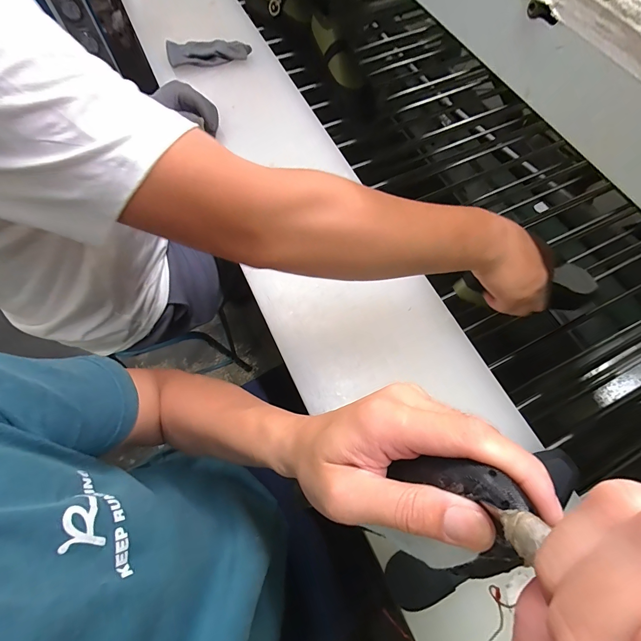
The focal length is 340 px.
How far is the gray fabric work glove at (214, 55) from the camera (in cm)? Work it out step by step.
Edges: (166, 53), (252, 50)
True size ≈ 18.0 cm
Size in the image = sqrt((252 - 166)^2 + (53 - 50)^2) = 86 px
Depth = focal length * true size / size in the image = 340 * 18.0 / 86 = 71.2 cm
